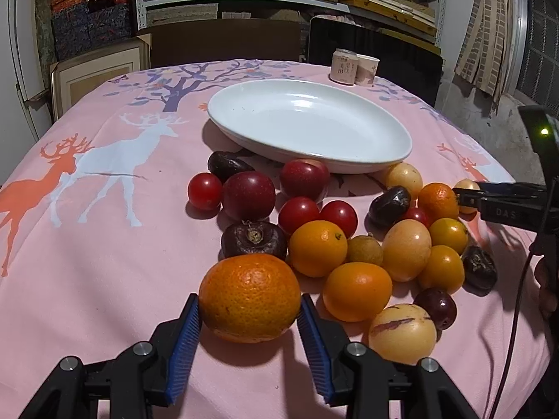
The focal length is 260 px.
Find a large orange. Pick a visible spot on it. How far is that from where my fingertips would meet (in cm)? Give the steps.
Where the fingertips would meet: at (248, 304), depth ≈ 13.1 cm
Large orange: at (248, 294), depth ≈ 9.8 cm
Ahead = object depth - fingertip depth = 9.8 - 13.1 = -3.3 cm
Right of the fingertips ≈ 0.0 cm
Down from the fingertips ≈ -1.3 cm
Straight-line distance = √(ahead² + right² + down²) = √((-3.3)² + 0.0² + (-1.3)²) = 3.5 cm
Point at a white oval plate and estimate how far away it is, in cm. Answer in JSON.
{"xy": [283, 120], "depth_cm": 31.1}
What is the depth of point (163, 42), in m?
1.01
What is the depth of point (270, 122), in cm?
30.4
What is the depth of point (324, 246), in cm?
14.0
